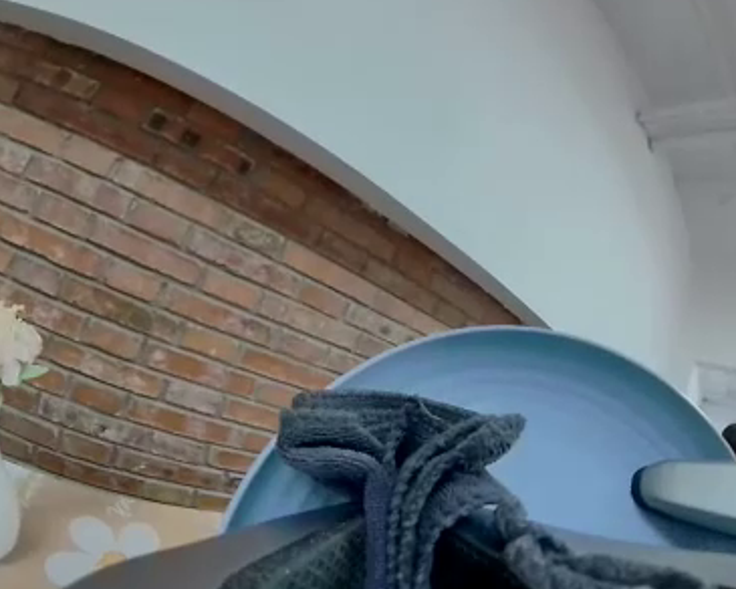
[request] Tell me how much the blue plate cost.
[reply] I can't tell the plate's price from the photo.
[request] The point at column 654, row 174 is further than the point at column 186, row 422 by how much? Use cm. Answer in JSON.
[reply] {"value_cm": 81.2}
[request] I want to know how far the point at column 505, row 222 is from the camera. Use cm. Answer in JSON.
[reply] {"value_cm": 77.4}
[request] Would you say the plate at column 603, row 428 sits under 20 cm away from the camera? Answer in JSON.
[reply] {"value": true}
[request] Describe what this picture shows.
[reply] A gripper holds a dark, folded cloth in front of a blue plate, with a brick wall under a pale arched edge, a white wall and part of a white flower in the background.
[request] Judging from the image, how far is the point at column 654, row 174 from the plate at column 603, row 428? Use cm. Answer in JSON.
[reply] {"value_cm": 220.9}
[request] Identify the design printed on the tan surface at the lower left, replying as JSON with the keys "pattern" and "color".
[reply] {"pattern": "flower", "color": "white"}
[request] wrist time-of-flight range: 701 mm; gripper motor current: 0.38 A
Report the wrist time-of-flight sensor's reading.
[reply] The wrist time-of-flight sensor reads 701 mm.
